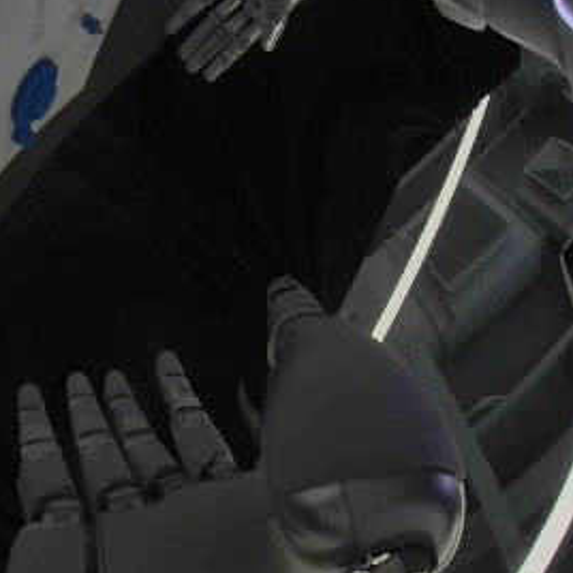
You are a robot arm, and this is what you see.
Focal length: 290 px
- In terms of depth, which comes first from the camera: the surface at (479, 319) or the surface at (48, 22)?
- the surface at (48, 22)
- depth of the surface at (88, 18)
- 17.6 cm
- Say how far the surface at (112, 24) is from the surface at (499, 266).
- 277.5 cm
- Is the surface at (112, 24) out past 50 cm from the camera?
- nope
